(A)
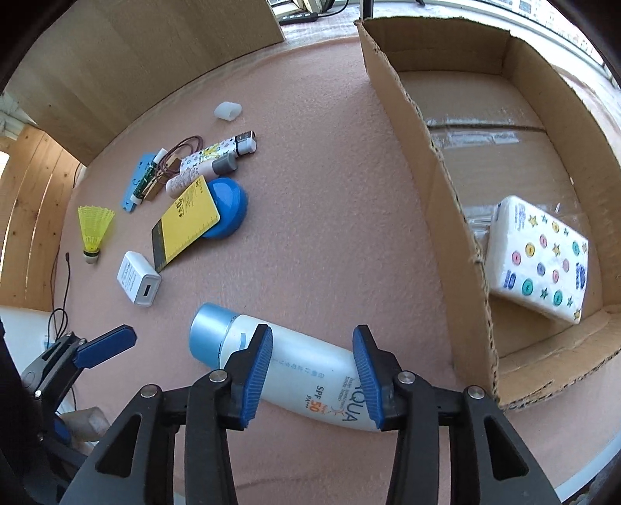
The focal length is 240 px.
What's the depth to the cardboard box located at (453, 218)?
0.081m
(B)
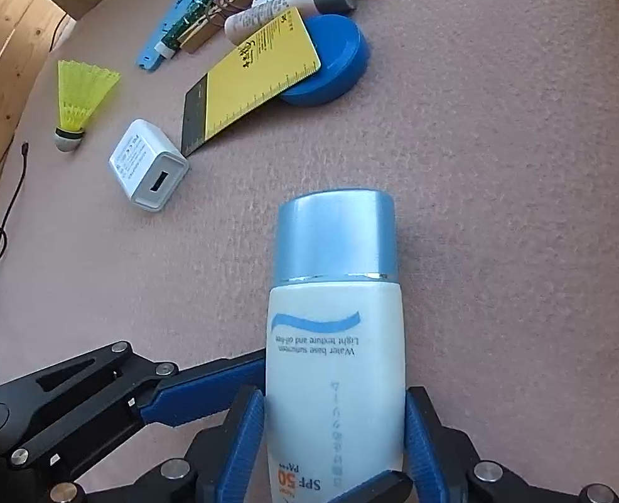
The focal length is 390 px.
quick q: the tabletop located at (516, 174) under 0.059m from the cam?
no
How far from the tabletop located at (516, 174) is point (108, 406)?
0.156m
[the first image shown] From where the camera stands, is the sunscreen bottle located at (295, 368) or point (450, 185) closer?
point (450, 185)
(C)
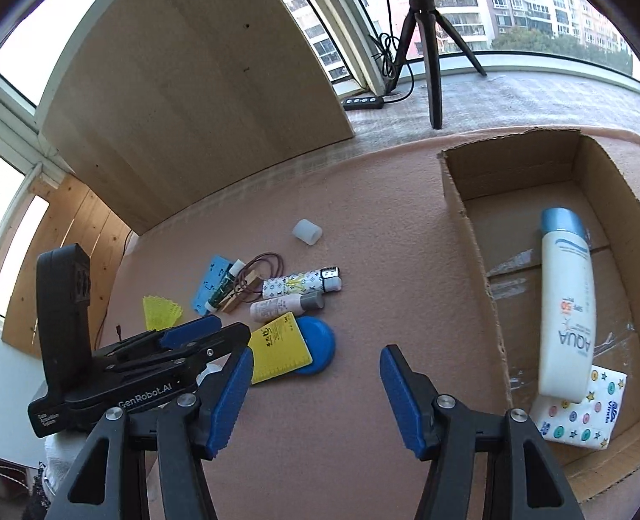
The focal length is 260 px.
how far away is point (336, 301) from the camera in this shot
0.233m
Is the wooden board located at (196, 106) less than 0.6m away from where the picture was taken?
yes
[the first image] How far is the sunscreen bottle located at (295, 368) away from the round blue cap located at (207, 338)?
0.057m
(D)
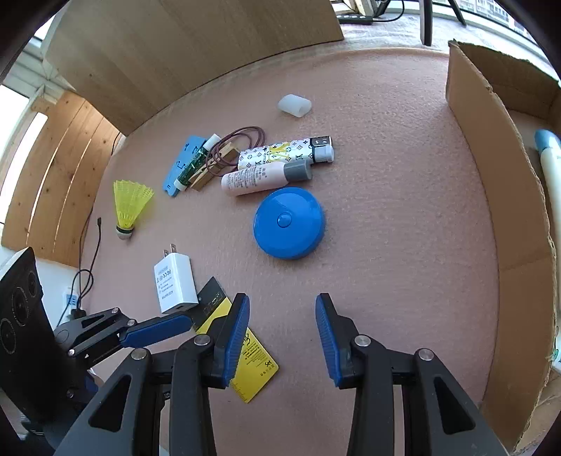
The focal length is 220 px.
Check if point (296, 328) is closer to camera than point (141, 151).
yes
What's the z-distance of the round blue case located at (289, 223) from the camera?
0.140m
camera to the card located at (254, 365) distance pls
0.140m
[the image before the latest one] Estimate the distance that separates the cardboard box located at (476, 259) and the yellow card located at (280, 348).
0.171m
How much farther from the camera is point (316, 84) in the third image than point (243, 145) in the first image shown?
0.100m
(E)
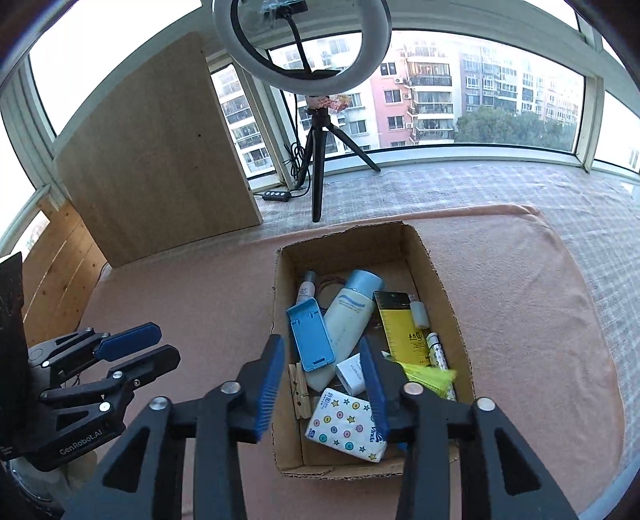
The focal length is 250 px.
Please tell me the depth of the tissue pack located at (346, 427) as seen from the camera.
0.191m
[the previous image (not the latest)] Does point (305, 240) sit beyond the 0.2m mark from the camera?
no
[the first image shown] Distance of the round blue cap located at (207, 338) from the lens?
0.131m
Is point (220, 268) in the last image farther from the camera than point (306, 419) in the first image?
yes
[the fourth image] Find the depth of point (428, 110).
0.124m
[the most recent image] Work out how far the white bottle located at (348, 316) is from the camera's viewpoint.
0.261m
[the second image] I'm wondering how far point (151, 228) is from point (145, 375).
0.110m
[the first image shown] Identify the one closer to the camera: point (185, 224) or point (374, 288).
point (374, 288)
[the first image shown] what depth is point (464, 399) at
0.063m
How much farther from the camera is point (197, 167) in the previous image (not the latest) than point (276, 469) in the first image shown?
0.070m
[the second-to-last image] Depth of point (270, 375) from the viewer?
0.133m
